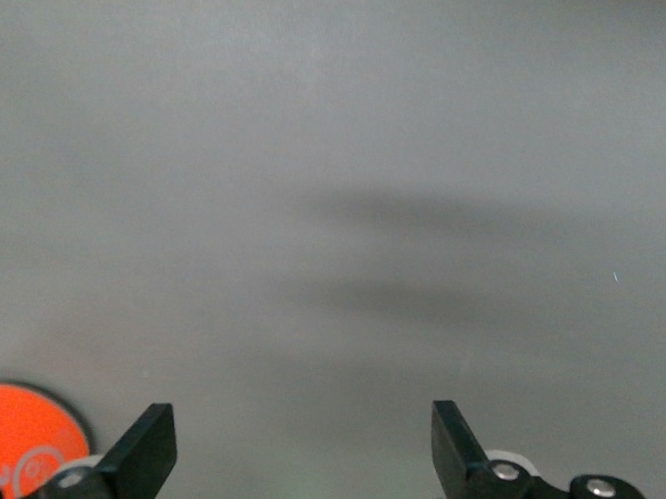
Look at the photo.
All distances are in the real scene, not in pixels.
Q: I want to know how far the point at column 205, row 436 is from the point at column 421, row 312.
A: Roughly 32.2 centimetres.
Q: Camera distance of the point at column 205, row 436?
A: Roughly 56.0 centimetres.
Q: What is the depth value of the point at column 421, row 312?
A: Roughly 49.2 centimetres.
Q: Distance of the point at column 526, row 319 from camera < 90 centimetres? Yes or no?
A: Yes.
